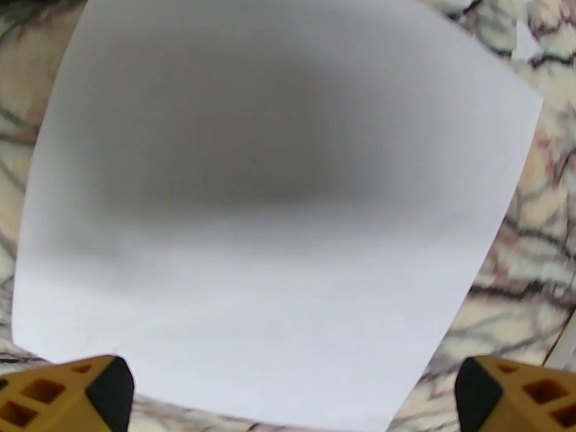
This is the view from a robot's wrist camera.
Robot: what's my move to the napkin at pixel [271, 201] in my own frame, on all axes? Report lengths in cm.
Answer:
The move is 0.1 centimeters to the left, 1.9 centimeters up and 6.0 centimeters forward.
